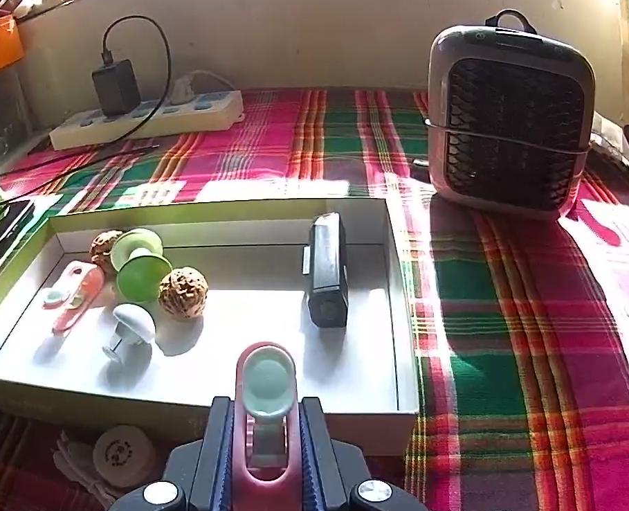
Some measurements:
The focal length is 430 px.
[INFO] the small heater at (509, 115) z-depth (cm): 25.2
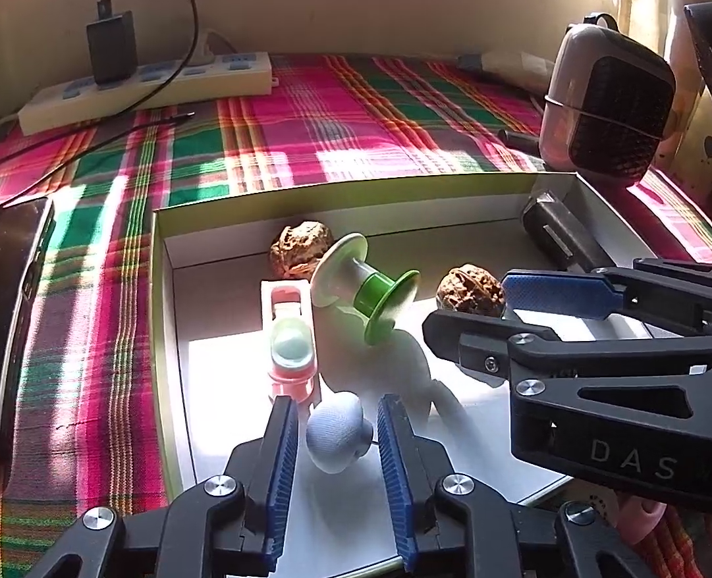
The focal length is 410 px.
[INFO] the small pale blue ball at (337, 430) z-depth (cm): 11.0
